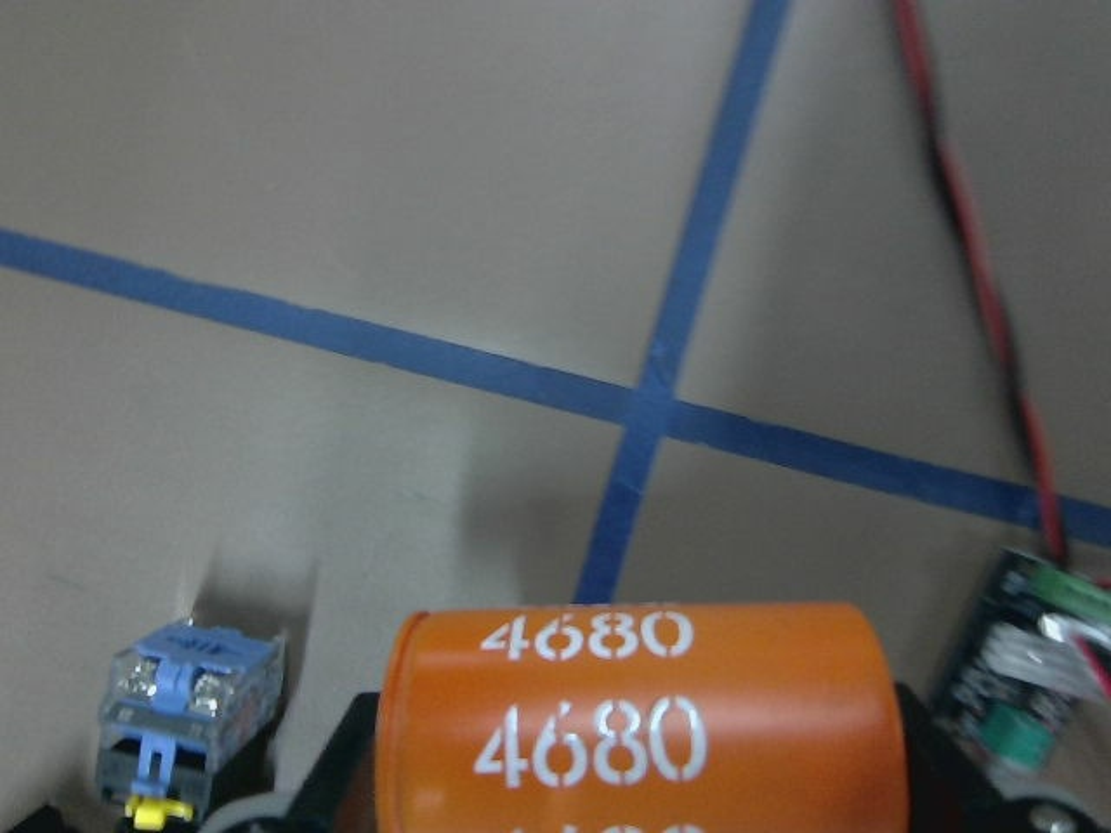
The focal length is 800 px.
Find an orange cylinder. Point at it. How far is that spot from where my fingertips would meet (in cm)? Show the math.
Where the fingertips would meet: pixel (622, 708), depth ~ 16.0 cm
Orange cylinder: pixel (653, 719), depth ~ 11.1 cm
Forward = object depth - fingertip depth = 11.1 - 16.0 = -4.9 cm
Right of the fingertips ~ 0.0 cm
Down from the fingertips ~ -1.6 cm
Total distance = sqrt(forward**2 + right**2 + down**2) = sqrt((-4.9)**2 + 0.0**2 + (-1.6)**2) = 5.2 cm
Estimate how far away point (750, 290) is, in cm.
20.5
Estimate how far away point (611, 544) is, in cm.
21.2
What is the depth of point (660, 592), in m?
0.212
